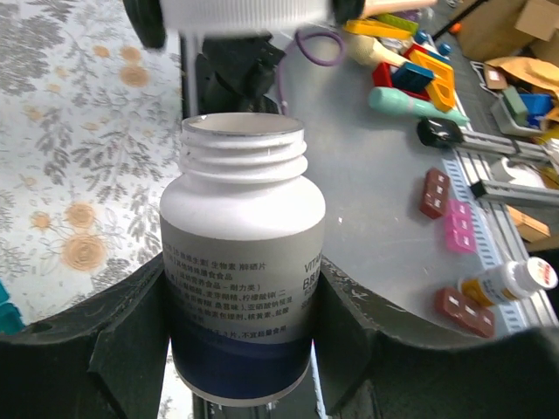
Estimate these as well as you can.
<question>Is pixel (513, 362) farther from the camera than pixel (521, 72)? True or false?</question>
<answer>False</answer>
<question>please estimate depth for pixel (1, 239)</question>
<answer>343 mm</answer>
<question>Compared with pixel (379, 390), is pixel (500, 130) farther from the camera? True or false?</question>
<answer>True</answer>
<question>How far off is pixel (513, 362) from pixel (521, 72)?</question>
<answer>3182 mm</answer>
